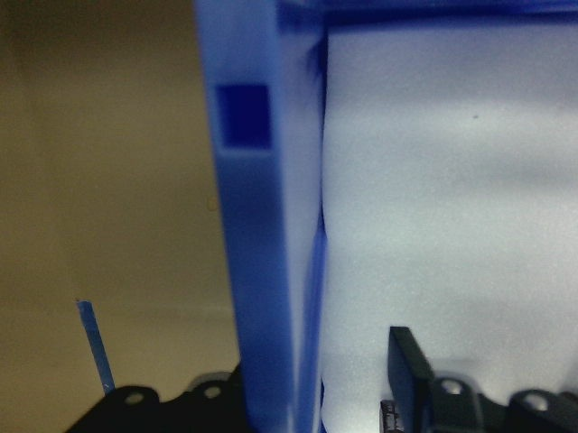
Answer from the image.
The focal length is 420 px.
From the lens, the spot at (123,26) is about 19.2cm away.
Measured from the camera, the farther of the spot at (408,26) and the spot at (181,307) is the spot at (181,307).
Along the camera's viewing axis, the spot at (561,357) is 21.4cm out.
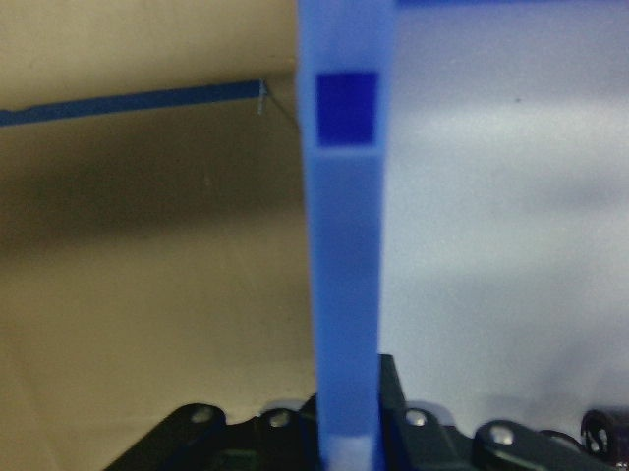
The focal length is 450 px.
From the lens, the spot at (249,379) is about 33.2cm away.
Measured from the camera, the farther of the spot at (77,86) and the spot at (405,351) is the spot at (405,351).
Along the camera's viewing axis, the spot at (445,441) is 10.4cm out.
